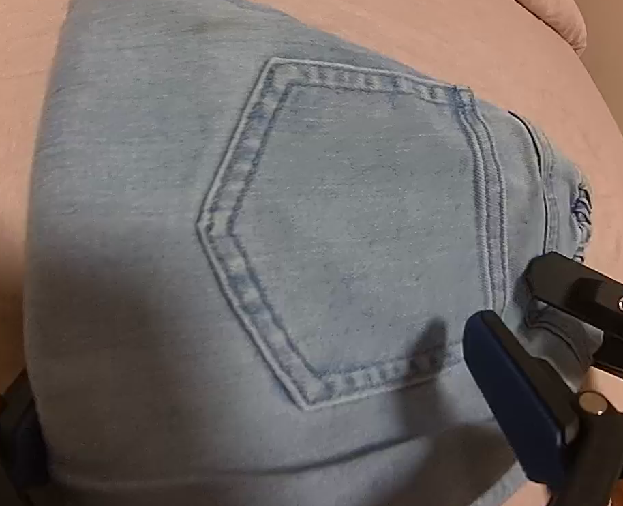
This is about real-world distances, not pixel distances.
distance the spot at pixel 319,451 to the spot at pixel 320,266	5.1 cm
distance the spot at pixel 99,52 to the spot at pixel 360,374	11.9 cm
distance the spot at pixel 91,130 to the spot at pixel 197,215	3.6 cm
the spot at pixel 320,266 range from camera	11.9 cm
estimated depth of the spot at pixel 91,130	9.6 cm
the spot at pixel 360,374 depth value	11.6 cm
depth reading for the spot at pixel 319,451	10.5 cm
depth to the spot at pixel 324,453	10.6 cm
